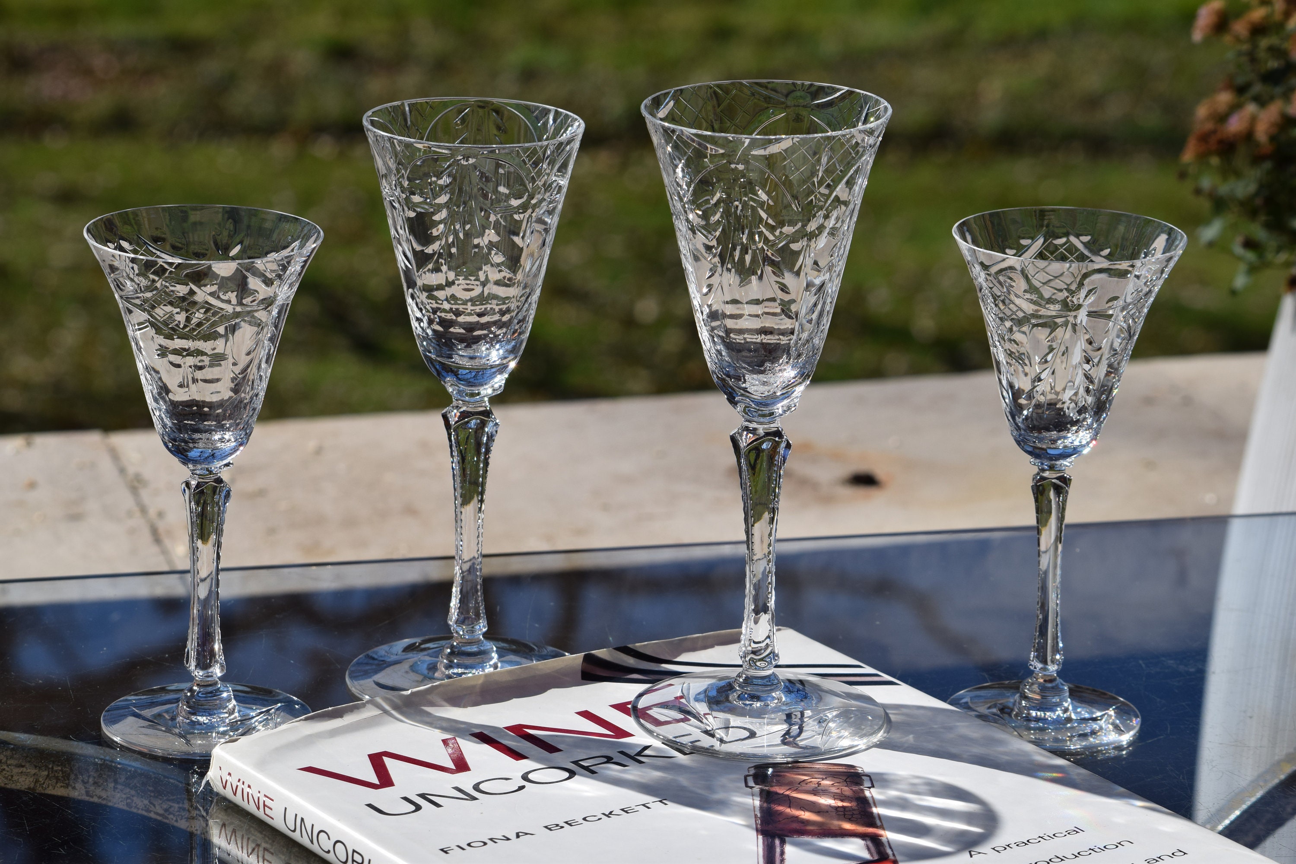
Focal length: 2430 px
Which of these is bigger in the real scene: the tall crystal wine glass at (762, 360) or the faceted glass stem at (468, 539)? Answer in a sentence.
It's the tall crystal wine glass.
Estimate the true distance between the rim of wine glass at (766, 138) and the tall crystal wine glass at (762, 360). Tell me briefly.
Around 70 mm, point to point.
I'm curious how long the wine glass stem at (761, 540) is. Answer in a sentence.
It comes to about 79 mm.
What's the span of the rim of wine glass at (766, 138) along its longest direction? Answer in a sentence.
It comes to about 75 mm.
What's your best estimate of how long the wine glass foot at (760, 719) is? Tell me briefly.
Roughly 79 mm at its longest.
